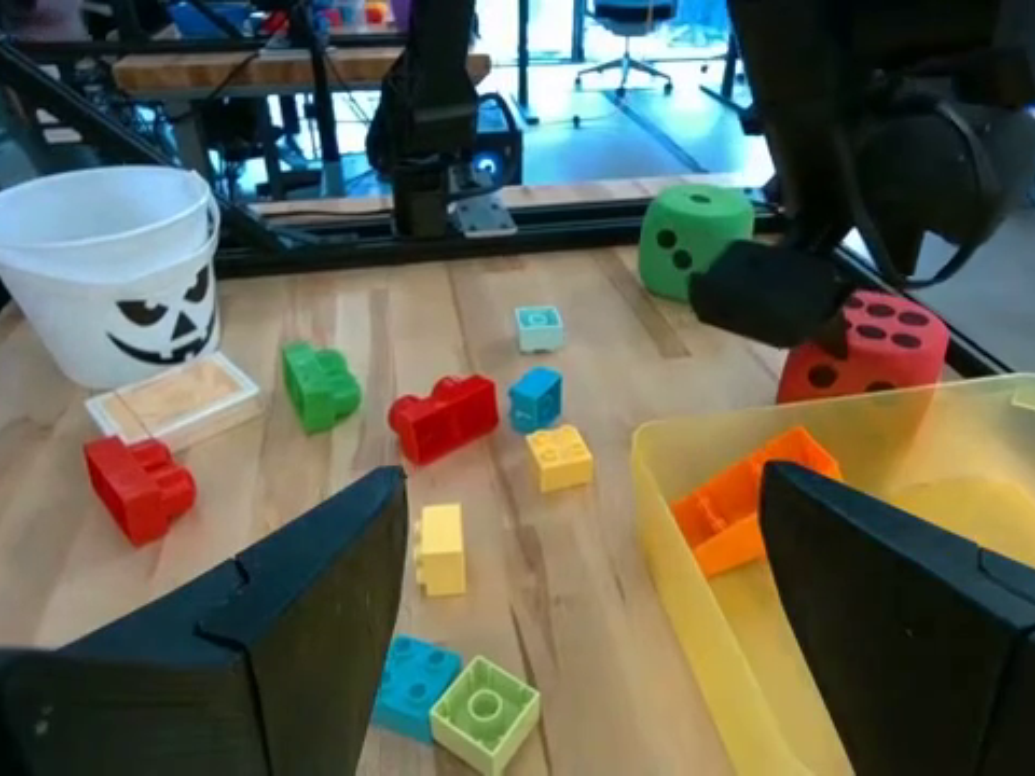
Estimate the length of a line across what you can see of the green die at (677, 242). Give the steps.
Physical span ≈ 10.4 cm
Edge pixels: (643, 277), (731, 188)
Apparent span = √((731 − 643)² + (277 − 188)²) = 125 px
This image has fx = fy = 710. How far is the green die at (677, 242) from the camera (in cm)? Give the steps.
Distance = focal length × physical span ÷ apparent span = 710 × 10.4 ÷ 125 = 59.1 cm
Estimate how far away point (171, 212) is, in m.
0.523
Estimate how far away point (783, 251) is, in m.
0.333
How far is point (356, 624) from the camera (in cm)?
8.2
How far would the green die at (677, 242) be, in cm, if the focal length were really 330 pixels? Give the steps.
Distance = focal length × physical span ÷ apparent span = 330 × 10.4 ÷ 125 = 27.5 cm
